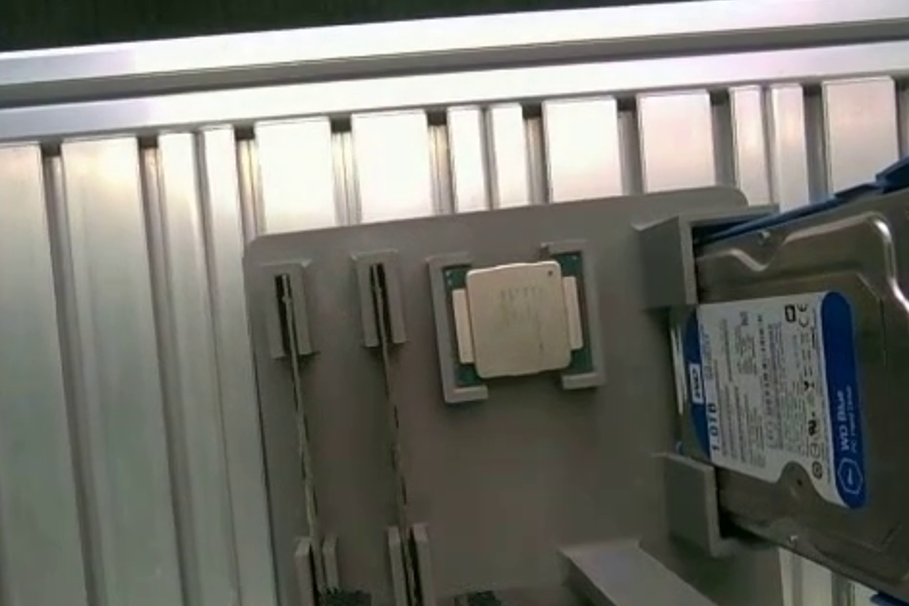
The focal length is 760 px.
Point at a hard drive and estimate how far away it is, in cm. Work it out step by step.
Location: (836, 361)
Edge pixels: (827, 208), (854, 577)
Size in pixels = sqrt((854 - 827)^2 + (577 - 208)^2) = 370 px
Physical size: about 10.0 cm
Distance from the camera = focal length * physical size / size in pixels = 760 * 10.0 / 370 = 20.5 cm
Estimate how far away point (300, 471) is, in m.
0.310
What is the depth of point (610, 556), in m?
0.304
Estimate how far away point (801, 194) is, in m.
0.322
